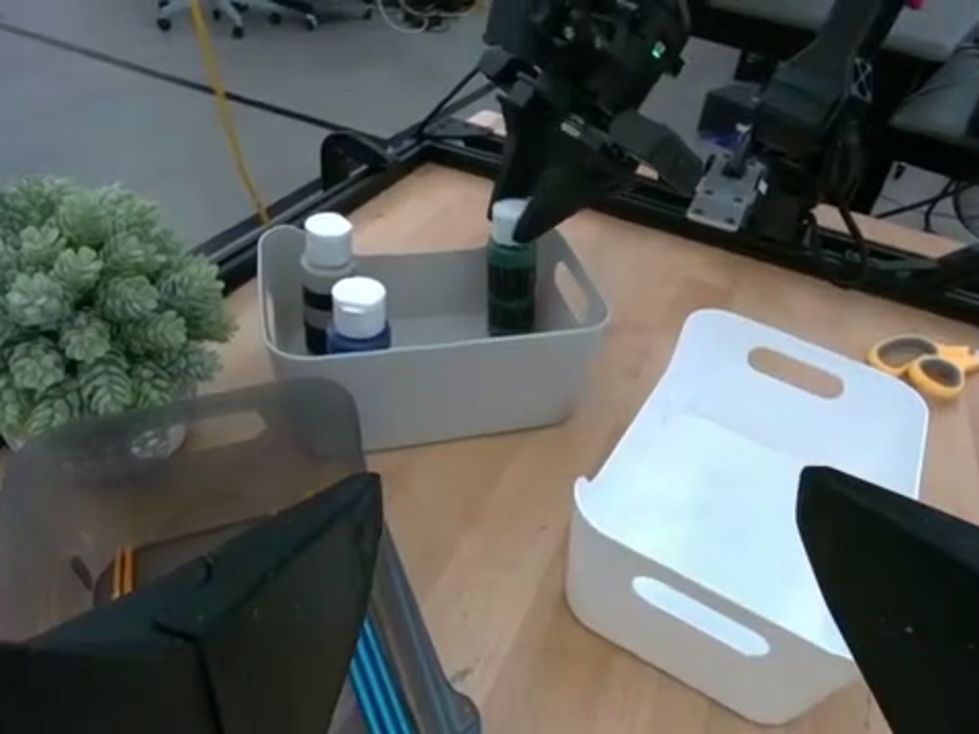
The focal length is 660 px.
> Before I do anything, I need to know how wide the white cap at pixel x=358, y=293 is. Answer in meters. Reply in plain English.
Approximately 0.025 metres.
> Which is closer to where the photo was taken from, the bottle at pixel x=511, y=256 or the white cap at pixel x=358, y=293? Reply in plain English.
The white cap, by the look of it.
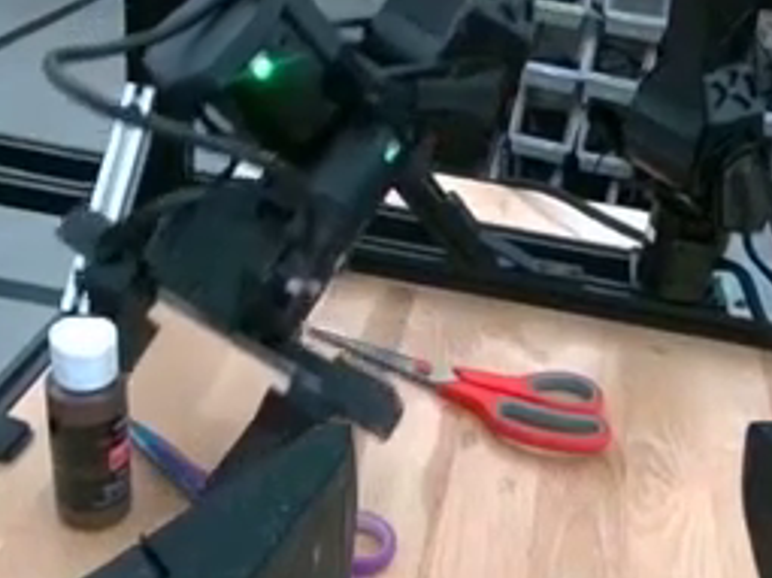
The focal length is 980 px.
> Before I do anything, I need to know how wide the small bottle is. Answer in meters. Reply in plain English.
Approximately 0.034 metres.
